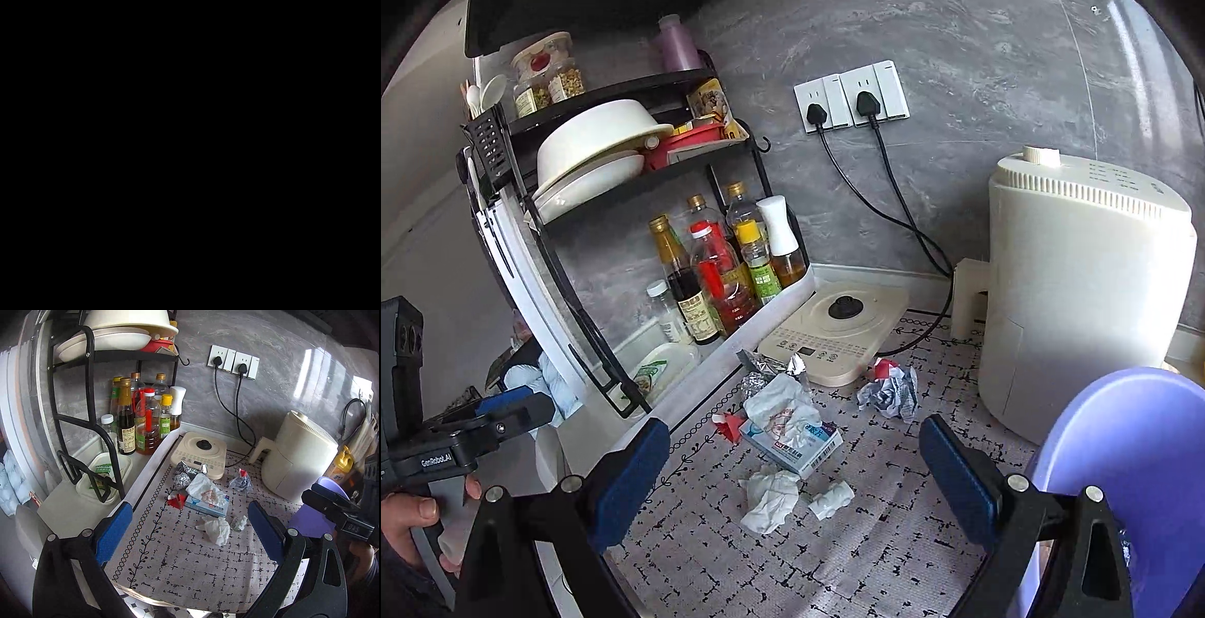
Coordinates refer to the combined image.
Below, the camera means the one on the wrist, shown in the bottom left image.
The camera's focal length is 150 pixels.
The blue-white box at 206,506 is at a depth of 33.6 centimeters.
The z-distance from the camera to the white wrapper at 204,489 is 36.4 centimeters.
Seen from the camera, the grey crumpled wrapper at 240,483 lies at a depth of 39.5 centimeters.
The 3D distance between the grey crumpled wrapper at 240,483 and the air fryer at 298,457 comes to 19.0 centimeters.
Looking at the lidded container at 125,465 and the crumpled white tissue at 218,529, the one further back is the lidded container.
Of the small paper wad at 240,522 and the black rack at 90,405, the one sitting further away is the small paper wad.
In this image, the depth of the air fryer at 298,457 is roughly 32.5 centimeters.
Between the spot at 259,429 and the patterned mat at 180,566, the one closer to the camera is the patterned mat at 180,566.
